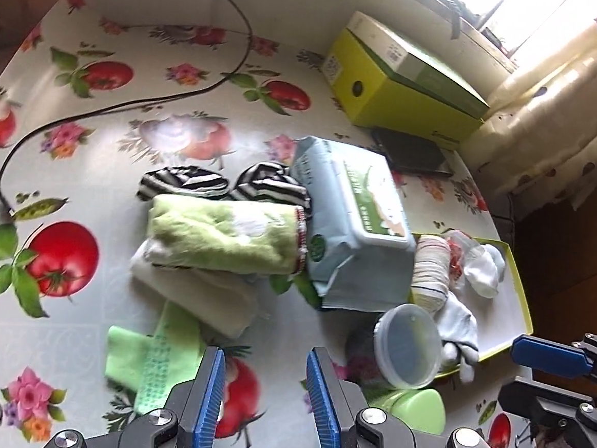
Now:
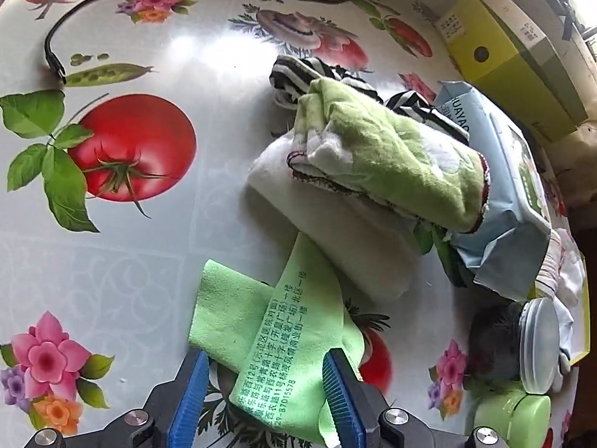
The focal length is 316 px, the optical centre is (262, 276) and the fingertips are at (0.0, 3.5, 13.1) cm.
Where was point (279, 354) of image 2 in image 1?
[157, 378]
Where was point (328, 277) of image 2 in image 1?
[187, 326]
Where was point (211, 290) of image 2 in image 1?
[114, 343]
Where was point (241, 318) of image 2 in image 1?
[133, 359]
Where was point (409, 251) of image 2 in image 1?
[247, 297]
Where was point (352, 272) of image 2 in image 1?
[207, 320]
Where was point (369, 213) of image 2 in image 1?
[211, 277]
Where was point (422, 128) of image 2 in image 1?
[238, 206]
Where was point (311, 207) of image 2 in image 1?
[170, 282]
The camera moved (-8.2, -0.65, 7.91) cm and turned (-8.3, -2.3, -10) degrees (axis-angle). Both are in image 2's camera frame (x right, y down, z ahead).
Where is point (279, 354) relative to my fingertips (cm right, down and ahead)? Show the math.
Match in image 1: (157, 378)
Lens distortion: too large to triangulate
Estimated depth ~ 13.7 cm
Right of the camera = (x - centre x) * depth / focal length = (279 - 262) * 13.7 / 316 = 0.7 cm
Down from the camera = (y - centre y) * depth / focal length = (354 - 276) * 13.7 / 316 = 3.4 cm
From the fingertips = (right, down, depth) - fingertips = (0.7, 3.4, 13.7) - (0.0, 3.5, 13.1) = (0.7, -0.1, 0.6) cm
Between the fingers? maybe
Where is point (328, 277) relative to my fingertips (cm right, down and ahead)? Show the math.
Match in image 1: (187, 326)
Lens distortion: small
Without the rotation = (187, 326) rotated by (8.3, 2.3, 10) degrees = (197, 267)
Shift in x = 197 - 328 = -131 px
Pixels from centre = 197 - 262 = -65 px
Depth = (focal length * move right - pixels from centre * move ahead) / shift = (316 * (-8.2) - (-65) * 7.91) / (-131) = (-2591.2 - (-514.15)) / (-131) = -2077.05 / (-131) = 15.9 cm
Right of the camera = (x - centre x) * depth / focal length = (328 - 262) * 15.9 / 316 = 3.3 cm
Down from the camera = (y - centre y) * depth / focal length = (277 - 276) * 15.9 / 316 = 0.1 cm
From the fingertips = (right, down, depth) - fingertips = (3.3, 0.1, 15.9) - (0.0, 3.5, 13.1) = (3.3, -3.4, 2.8) cm
Between the fingers? no
